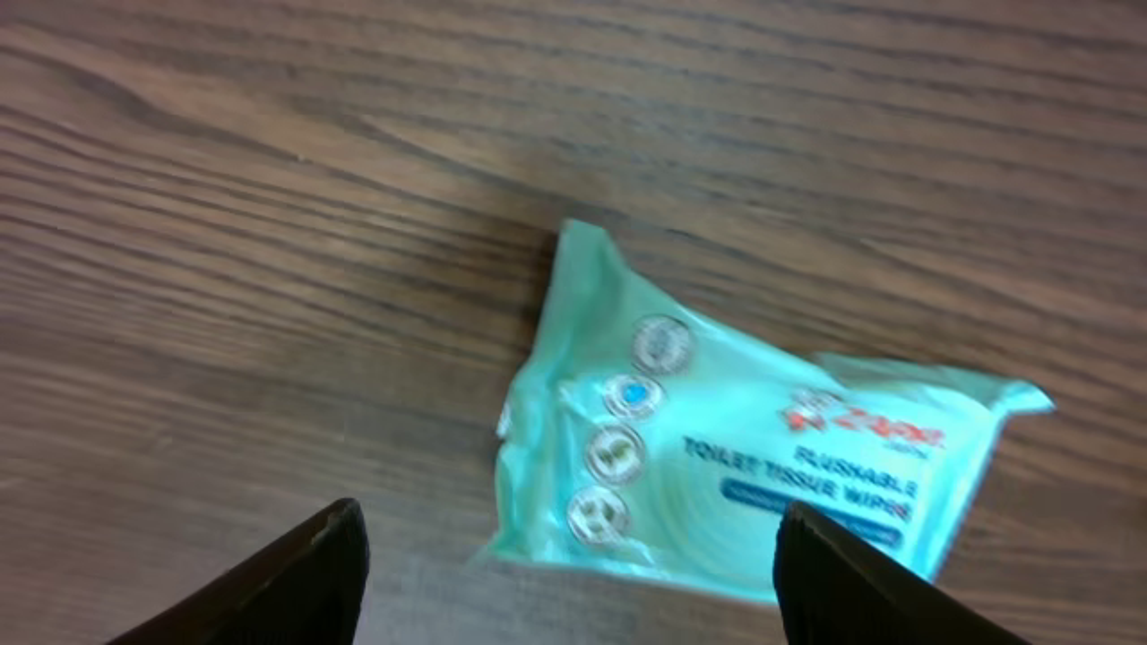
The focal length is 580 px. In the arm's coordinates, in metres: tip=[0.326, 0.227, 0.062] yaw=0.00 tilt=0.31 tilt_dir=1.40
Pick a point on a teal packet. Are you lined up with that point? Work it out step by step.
Teal packet: at (674, 429)
Where the gripper would land: (558, 441)
Offset right in the image ≈ 0.028 m
Offset up in the image ≈ 0.002 m
Image right, in the arm's axes = (cos(yaw), sin(yaw)) = (cos(0.00), sin(0.00)) = (1.000, 0.000)
Image up, in the arm's axes = (-sin(yaw), cos(yaw)) = (0.000, 1.000)
Move = offset right · image right + offset up · image up = 0.028 · (1.000, 0.000) + 0.002 · (0.000, 1.000) = (0.028, 0.002) m
Target = tip + move = (0.326, 0.227) + (0.028, 0.002) = (0.354, 0.229) m
Length of the move = √(0.028² + 0.002²) = 0.028 m
Lined up (within 0.02 m)? 0.028 ≥ 0.02, so no
